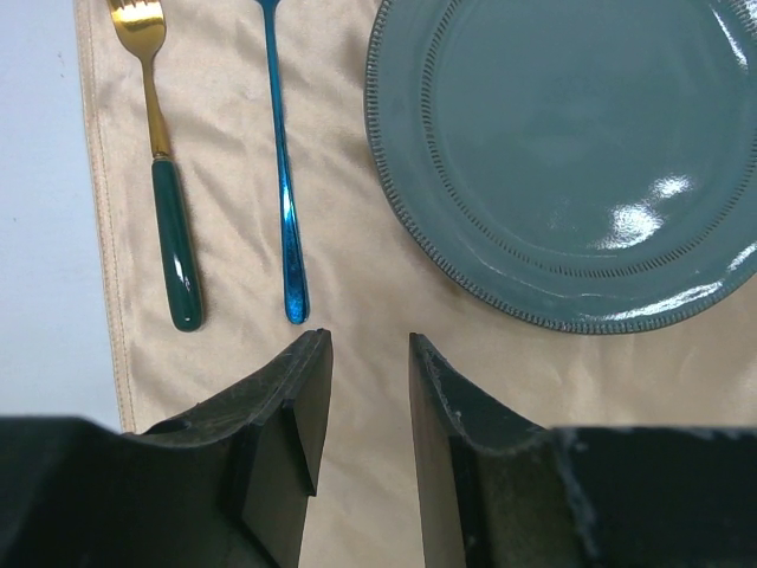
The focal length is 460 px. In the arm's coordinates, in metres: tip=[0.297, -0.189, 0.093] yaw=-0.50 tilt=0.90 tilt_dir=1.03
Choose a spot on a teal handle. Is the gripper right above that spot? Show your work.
Teal handle: pixel (180, 269)
Where the gripper would land: (368, 322)
Offset right in the image: about -0.089 m
Offset up in the image: about 0.025 m
Image right, in the arm's axes = (cos(yaw), sin(yaw)) = (cos(-0.50), sin(-0.50)) = (0.878, -0.479)
Image up, in the arm's axes = (-sin(yaw), cos(yaw)) = (0.479, 0.878)
Move = offset right * image right + offset up * image up = -0.089 * (0.878, -0.479) + 0.025 * (0.479, 0.878) = (-0.066, 0.065) m
Goal = tip + move = (0.297, -0.189) + (-0.066, 0.065) = (0.231, -0.124) m
Distance to move = sqrt((-0.066)^2 + 0.065^2) = 0.093 m
Lined up (within 0.02 m)? 0.093 >= 0.02, so no
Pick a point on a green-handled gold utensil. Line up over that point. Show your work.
Green-handled gold utensil: pixel (137, 28)
Where the gripper would land: (368, 322)
Offset right in the image: about -0.111 m
Offset up in the image: about 0.139 m
Image right, in the arm's axes = (cos(yaw), sin(yaw)) = (cos(-0.50), sin(-0.50)) = (0.878, -0.479)
Image up, in the arm's axes = (-sin(yaw), cos(yaw)) = (0.479, 0.878)
Move = offset right * image right + offset up * image up = -0.111 * (0.878, -0.479) + 0.139 * (0.479, 0.878) = (-0.031, 0.175) m
Goal = tip + move = (0.297, -0.189) + (-0.031, 0.175) = (0.266, -0.014) m
Distance to move = sqrt((-0.031)^2 + 0.175^2) = 0.178 m
Lined up already (within 0.02 m)? 0.178 >= 0.02, so no
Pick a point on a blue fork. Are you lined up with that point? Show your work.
Blue fork: pixel (296, 283)
Where the gripper would land: (368, 322)
Offset right in the image: about -0.035 m
Offset up in the image: about 0.018 m
Image right, in the arm's axes = (cos(yaw), sin(yaw)) = (cos(-0.50), sin(-0.50)) = (0.878, -0.479)
Image up, in the arm's axes = (-sin(yaw), cos(yaw)) = (0.479, 0.878)
Move = offset right * image right + offset up * image up = -0.035 * (0.878, -0.479) + 0.018 * (0.479, 0.878) = (-0.022, 0.033) m
Goal = tip + move = (0.297, -0.189) + (-0.022, 0.033) = (0.275, -0.156) m
Distance to move = sqrt((-0.022)^2 + 0.033^2) = 0.040 m
Lined up (within 0.02 m)? 0.040 >= 0.02, so no
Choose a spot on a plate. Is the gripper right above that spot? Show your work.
Plate: pixel (563, 144)
Where the gripper would land: (368, 322)
Offset right in the image: about 0.093 m
Offset up in the image: about 0.086 m
Image right, in the arm's axes = (cos(yaw), sin(yaw)) = (cos(-0.50), sin(-0.50)) = (0.878, -0.479)
Image up, in the arm's axes = (-sin(yaw), cos(yaw)) = (0.479, 0.878)
Move = offset right * image right + offset up * image up = 0.093 * (0.878, -0.479) + 0.086 * (0.479, 0.878) = (0.123, 0.031) m
Goal = tip + move = (0.297, -0.189) + (0.123, 0.031) = (0.420, -0.158) m
Distance to move = sqrt(0.123^2 + 0.031^2) = 0.127 m
Lined up (within 0.02 m)? 0.127 >= 0.02, so no
